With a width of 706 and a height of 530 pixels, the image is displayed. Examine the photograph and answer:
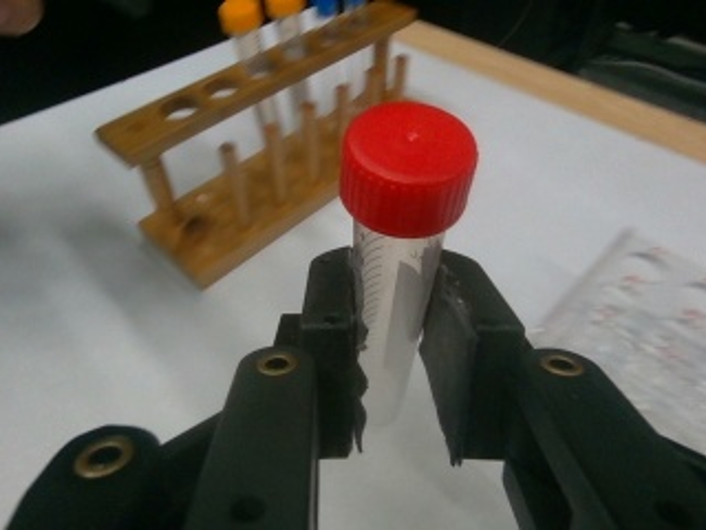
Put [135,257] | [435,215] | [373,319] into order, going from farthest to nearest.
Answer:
[135,257]
[373,319]
[435,215]

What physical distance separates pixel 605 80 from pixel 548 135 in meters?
1.562

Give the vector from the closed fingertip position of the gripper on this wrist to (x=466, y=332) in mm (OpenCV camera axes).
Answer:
(11, 2, -38)

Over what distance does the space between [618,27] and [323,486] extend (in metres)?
2.269

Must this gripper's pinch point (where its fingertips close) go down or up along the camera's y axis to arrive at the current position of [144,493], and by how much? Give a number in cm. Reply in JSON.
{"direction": "down", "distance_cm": 1.7}

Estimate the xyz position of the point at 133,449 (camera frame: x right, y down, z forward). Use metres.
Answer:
(-0.026, 0.022, 0.057)

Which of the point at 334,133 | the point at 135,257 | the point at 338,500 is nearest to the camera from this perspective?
the point at 338,500

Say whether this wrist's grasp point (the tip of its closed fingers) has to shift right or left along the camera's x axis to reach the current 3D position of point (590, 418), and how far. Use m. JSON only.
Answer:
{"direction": "right", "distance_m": 0.023}

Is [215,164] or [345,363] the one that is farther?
[215,164]

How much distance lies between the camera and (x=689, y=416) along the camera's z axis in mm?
162

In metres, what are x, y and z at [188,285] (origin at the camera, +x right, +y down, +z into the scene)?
(-0.100, 0.013, 0.290)

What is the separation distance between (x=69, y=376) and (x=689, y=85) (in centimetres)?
201.9

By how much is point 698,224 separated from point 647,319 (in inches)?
7.17

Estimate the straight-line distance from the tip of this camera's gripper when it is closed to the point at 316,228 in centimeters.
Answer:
21.5

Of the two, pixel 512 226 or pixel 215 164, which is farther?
pixel 215 164

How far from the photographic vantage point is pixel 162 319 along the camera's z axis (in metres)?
0.273

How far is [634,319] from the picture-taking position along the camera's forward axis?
188mm

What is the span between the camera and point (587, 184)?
350 millimetres

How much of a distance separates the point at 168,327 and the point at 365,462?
0.436 ft

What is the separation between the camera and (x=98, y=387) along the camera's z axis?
0.802ft

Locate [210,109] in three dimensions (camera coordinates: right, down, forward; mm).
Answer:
(-79, -87, 264)

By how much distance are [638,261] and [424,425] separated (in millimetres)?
120

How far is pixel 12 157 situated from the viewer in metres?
0.379

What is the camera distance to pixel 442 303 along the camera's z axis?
0.275 feet

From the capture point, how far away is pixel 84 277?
11.60 inches

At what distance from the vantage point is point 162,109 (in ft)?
0.869

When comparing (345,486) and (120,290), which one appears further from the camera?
(120,290)
